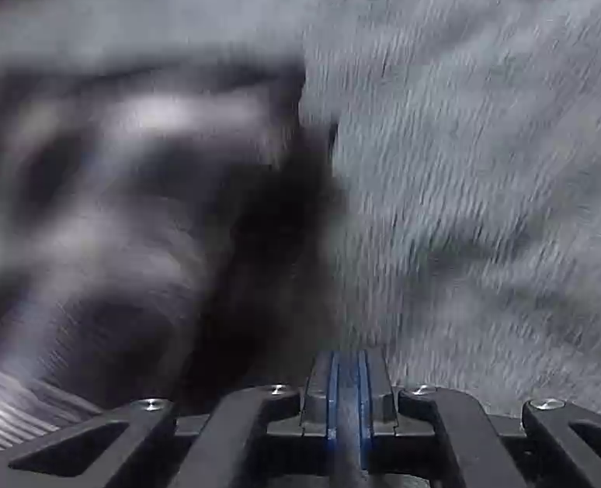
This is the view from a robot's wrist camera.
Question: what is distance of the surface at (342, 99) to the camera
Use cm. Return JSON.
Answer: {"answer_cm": 22.8}

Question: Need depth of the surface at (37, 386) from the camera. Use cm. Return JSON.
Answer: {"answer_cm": 14.8}

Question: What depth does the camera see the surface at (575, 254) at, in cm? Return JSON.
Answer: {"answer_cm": 16.4}

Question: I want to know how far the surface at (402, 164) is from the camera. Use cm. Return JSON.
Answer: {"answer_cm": 20.1}

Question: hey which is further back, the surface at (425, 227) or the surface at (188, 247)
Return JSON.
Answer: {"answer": "surface at (425, 227)"}

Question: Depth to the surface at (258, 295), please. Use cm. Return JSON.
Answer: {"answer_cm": 18.1}

